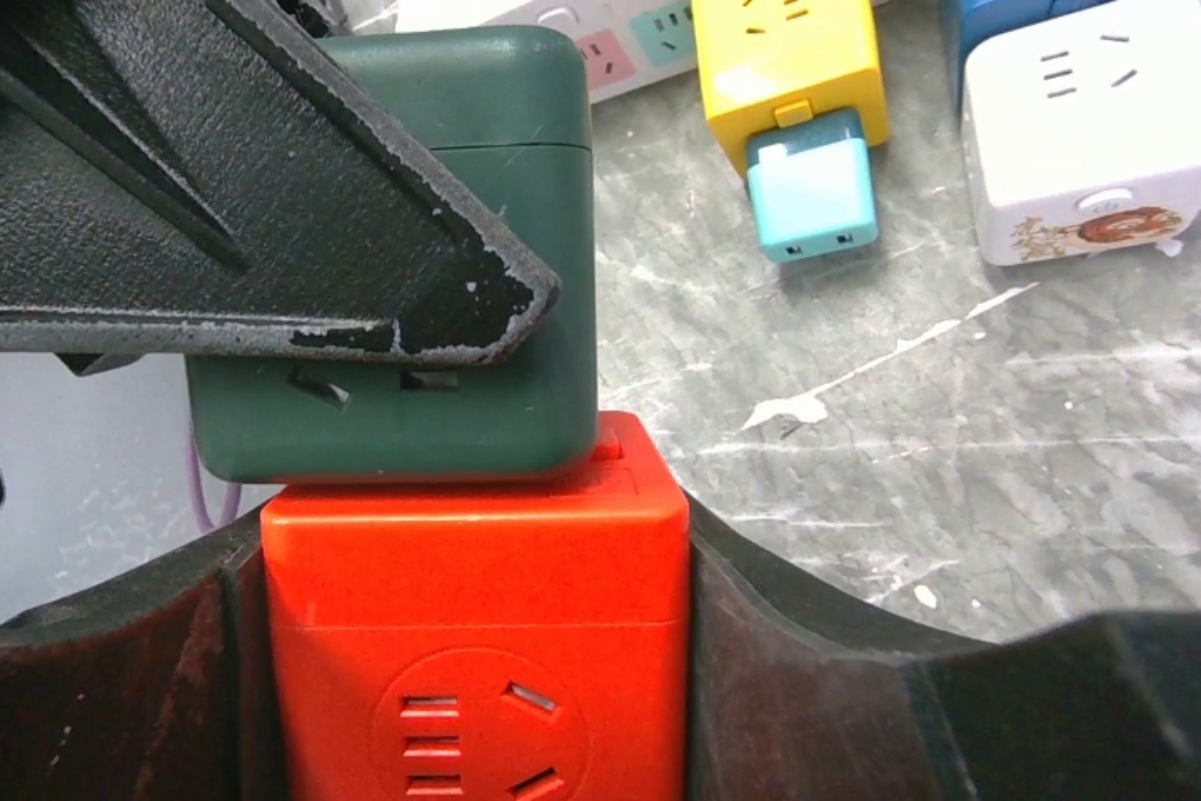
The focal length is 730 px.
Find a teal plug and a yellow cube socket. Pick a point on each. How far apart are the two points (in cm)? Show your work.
Teal plug: at (811, 171), depth ≈ 25.9 cm
Yellow cube socket: at (791, 67), depth ≈ 25.0 cm
Gap in the image plane ≈ 3.5 cm
Depth gap = 25.9 - 25.0 = 0.9 cm
Total distance = √(gap in the image plane² + depth gap²) = √(3.5² + 0.9²) = 3.6 cm
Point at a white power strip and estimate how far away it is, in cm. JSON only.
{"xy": [634, 34], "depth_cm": 30.6}
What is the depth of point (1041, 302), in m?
0.254
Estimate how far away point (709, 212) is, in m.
0.320
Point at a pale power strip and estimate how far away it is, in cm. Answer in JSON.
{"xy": [1090, 84], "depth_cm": 20.7}
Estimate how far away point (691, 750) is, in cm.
9.8
